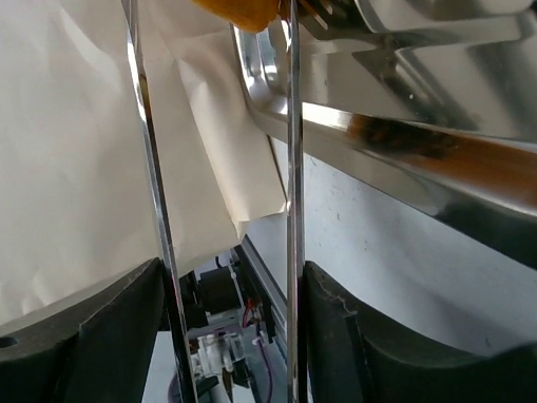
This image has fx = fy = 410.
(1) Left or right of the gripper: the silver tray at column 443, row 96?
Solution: Easy: right.
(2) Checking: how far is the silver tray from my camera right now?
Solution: Approximately 10.5 cm.
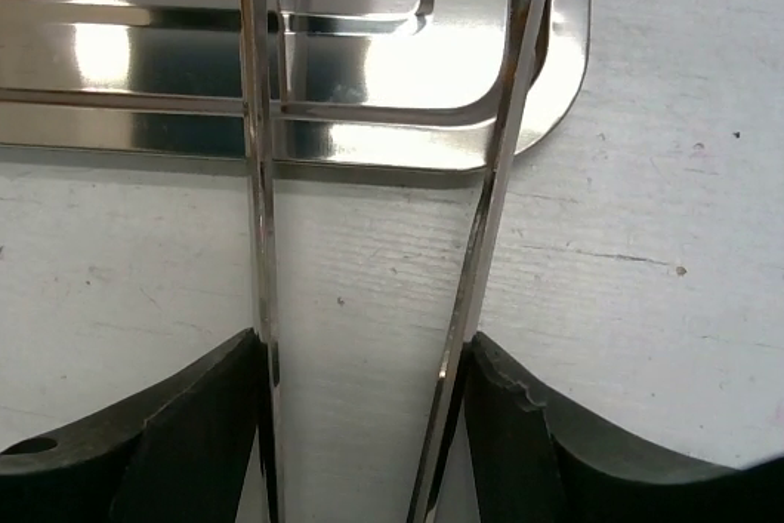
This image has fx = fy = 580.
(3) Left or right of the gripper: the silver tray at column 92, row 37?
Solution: Easy: left.
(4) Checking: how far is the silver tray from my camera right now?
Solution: Approximately 16.3 cm.
